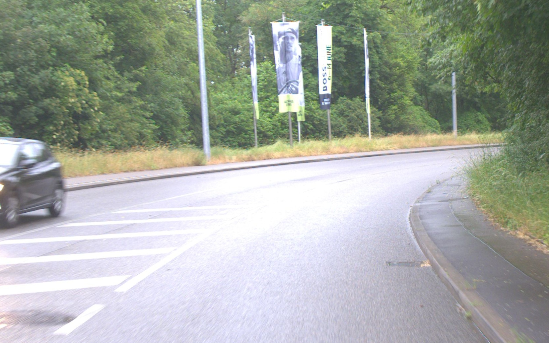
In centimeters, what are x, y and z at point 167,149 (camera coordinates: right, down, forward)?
(-445, -93, 4728)

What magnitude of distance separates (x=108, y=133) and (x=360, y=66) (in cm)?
3524

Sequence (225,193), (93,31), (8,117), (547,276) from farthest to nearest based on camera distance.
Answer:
(93,31) > (8,117) > (225,193) > (547,276)

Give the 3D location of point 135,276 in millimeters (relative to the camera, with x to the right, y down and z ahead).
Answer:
(-1513, 1130, 12353)

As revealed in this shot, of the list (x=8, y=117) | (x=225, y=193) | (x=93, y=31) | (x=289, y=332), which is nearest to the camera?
(x=289, y=332)

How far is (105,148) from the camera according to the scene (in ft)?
149

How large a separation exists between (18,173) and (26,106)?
84.2 feet

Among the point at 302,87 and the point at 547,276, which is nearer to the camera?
the point at 547,276

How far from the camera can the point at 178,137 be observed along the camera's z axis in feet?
191

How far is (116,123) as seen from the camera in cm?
4719

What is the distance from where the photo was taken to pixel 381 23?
79.1 m

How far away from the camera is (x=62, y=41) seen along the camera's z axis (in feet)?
145

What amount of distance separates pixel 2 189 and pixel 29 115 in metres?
24.7

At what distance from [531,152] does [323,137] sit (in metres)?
47.9

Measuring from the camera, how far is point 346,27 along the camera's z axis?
77.1 m

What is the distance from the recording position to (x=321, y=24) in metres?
77.7

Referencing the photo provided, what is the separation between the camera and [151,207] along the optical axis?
23048 mm

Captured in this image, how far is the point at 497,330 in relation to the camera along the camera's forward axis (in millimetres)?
8597

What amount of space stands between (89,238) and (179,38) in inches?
1833

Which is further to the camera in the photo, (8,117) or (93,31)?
(93,31)

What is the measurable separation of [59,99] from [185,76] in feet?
52.2

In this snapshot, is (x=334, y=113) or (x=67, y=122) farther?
(x=334, y=113)

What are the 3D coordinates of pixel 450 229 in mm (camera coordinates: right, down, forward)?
(2717, 880, 17508)
